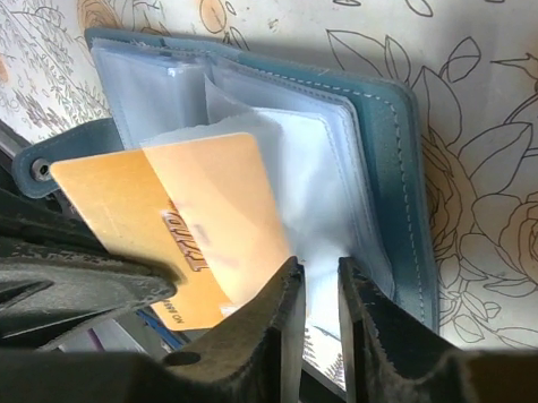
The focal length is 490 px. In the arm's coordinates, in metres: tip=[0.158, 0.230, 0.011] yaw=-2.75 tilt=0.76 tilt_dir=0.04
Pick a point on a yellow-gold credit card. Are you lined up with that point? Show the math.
Yellow-gold credit card: at (169, 217)
Spot straight below the gripper: (322, 266)
Offset right in the image ≈ -0.032 m
Offset up in the image ≈ 0.019 m
Image right, in the arm's axes = (cos(yaw), sin(yaw)) = (cos(-2.75), sin(-2.75)) = (-0.924, -0.382)
Image up, in the arm's axes = (-sin(yaw), cos(yaw)) = (0.382, -0.924)
Move = offset right · image right + offset up · image up = -0.032 · (-0.924, -0.382) + 0.019 · (0.382, -0.924) = (0.037, -0.005) m
Target = tip + move = (0.158, 0.230) + (0.037, -0.005) = (0.195, 0.225) m
Length of the move = √(0.037² + (-0.005)²) = 0.037 m
Lined up (within 0.02 m)? 0.037 ≥ 0.02, so no
